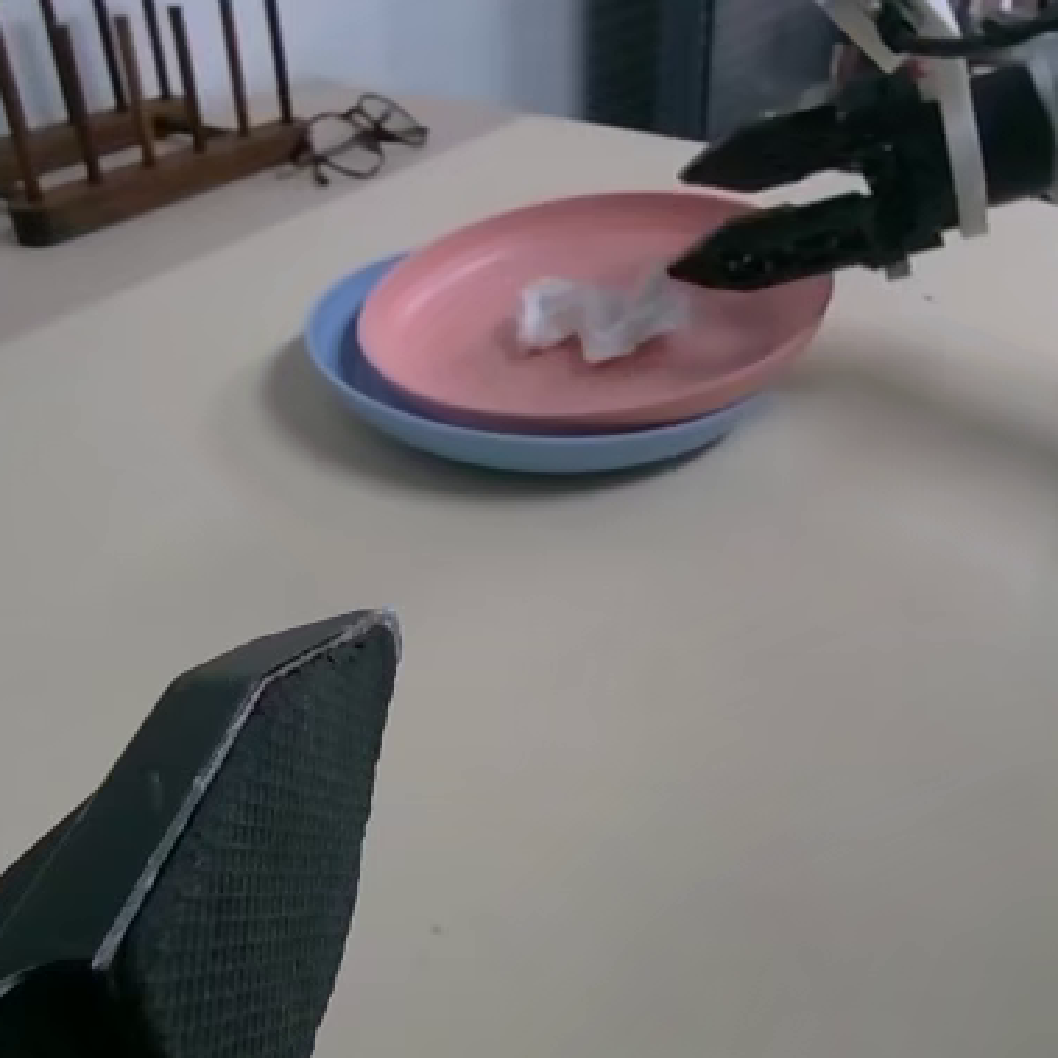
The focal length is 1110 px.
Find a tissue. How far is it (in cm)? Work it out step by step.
Location: (590, 314)
Edge pixels: (516, 327), (691, 310)
Apparent size = √((691 − 516)² + (327 − 310)²) = 176 px
True size ≈ 7.6 cm
Distance from the camera = focal length × true size ÷ apparent size = 1110 × 7.6 ÷ 176 = 47.9 cm
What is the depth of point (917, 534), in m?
0.37
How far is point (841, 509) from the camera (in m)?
0.38
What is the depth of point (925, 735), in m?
0.29
